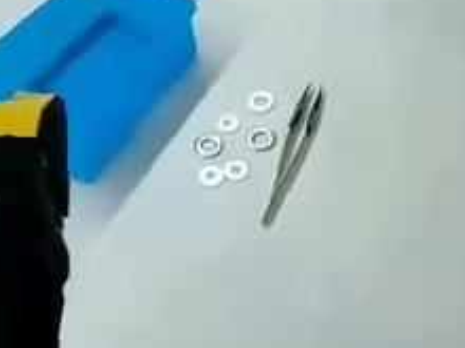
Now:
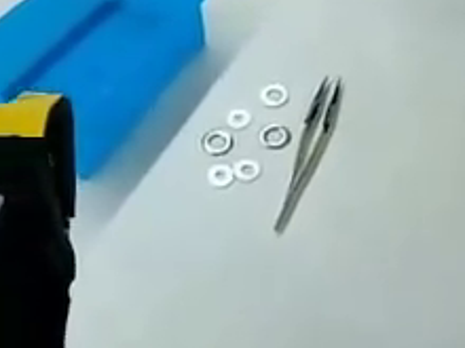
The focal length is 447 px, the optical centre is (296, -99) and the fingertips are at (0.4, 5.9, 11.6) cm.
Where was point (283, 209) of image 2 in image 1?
[269, 206]
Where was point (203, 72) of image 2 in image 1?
[196, 82]
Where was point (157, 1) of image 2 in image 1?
[150, 16]
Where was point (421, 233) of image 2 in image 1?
[401, 228]
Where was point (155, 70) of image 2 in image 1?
[150, 82]
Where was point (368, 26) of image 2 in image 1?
[352, 35]
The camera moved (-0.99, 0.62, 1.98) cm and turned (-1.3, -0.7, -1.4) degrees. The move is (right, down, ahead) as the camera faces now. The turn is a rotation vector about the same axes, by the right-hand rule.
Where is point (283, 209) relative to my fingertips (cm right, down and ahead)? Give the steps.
Same point in image 1: (269, 206)
Lens distortion: too large to triangulate
Depth by eye: about 20.4 cm
Right of the camera: about -0.7 cm
Down from the camera: about 17.0 cm
Offset = (right, down, depth) - fingertips = (-0.7, 17.0, 20.4) - (0.4, 5.9, 11.6) = (-1.1, 11.1, 8.8) cm
Would the fingertips close on that exact spot? no
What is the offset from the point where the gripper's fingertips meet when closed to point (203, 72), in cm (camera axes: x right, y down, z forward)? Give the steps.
Same point in image 1: (196, 82)
Lens distortion: too large to triangulate
Depth by eye: about 30.0 cm
Right of the camera: about -6.7 cm
Down from the camera: about 12.3 cm
Offset = (right, down, depth) - fingertips = (-6.7, 12.3, 30.0) - (0.4, 5.9, 11.6) = (-7.1, 6.4, 18.4) cm
Would the fingertips close on that exact spot? no
